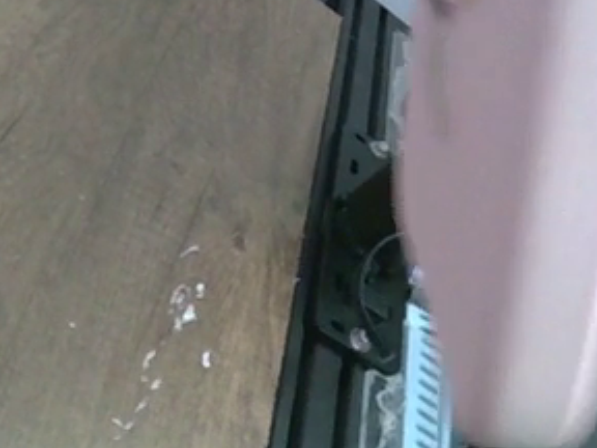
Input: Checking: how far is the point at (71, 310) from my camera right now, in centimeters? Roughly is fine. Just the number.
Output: 40
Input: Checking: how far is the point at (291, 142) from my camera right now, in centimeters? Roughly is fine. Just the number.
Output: 59
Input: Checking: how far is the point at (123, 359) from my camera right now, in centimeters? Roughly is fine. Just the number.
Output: 40
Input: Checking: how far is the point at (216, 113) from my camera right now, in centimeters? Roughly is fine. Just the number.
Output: 55
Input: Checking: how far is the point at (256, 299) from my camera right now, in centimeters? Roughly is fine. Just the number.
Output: 48
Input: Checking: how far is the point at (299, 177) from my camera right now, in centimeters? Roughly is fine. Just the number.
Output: 57
